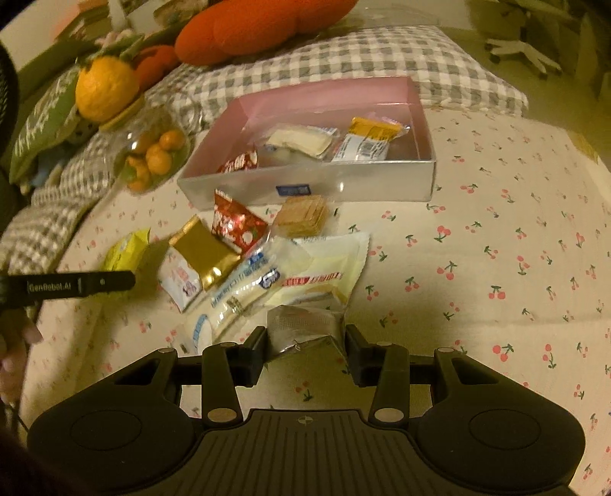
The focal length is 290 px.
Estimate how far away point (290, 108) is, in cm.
37.1
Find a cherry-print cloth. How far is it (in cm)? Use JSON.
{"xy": [497, 269], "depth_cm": 18.5}
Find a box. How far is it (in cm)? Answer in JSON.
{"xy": [325, 104], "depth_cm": 35.6}
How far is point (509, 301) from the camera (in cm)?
16.9
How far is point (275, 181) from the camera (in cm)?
24.6
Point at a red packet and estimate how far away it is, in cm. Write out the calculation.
Location: (236, 224)
Opposite edges: (222, 238), (244, 206)
Span in pixels = √((244 - 222)² + (238 - 206)²) = 39 px
Physical span ≈ 3.5 cm
Distance from the camera = focal length · physical span / span in pixels = 290 · 3.5 / 39 = 26.0 cm
